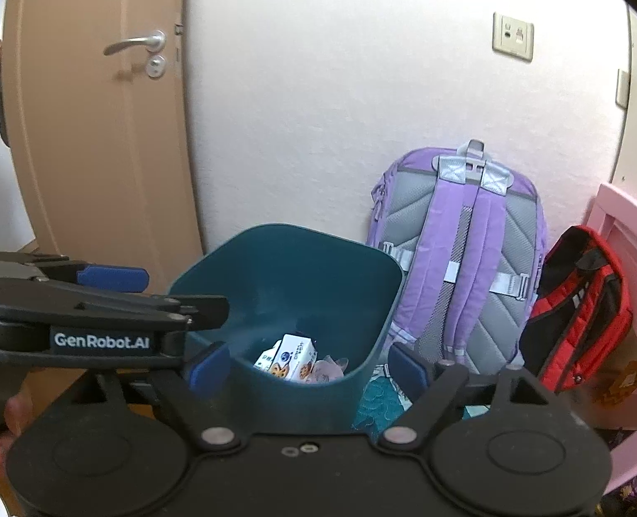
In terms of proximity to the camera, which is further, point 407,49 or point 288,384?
point 407,49

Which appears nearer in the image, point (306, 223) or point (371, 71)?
point (371, 71)

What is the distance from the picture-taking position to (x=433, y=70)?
0.470 meters

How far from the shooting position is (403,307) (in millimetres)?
497

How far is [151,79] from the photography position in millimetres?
530

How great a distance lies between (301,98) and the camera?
0.583m

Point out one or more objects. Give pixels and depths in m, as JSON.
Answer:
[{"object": "crumpled pink bag", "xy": [329, 368], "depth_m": 0.454}, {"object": "white cookie carton", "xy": [294, 358], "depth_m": 0.452}]

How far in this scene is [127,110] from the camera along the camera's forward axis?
0.572m

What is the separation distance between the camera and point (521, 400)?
7.2 cm

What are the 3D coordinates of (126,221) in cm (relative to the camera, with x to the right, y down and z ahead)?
(-54.0, -11.2, 74.7)

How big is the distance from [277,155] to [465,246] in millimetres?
442

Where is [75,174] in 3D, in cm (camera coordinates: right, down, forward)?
(-70.3, -25.6, 67.1)

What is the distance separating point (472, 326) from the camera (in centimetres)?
44.8

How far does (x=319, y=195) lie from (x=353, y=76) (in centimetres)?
27.6

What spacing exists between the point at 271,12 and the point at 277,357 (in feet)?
2.218

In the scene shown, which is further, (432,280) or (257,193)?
(257,193)

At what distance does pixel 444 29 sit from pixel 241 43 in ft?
1.381

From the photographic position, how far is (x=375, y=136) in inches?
22.77
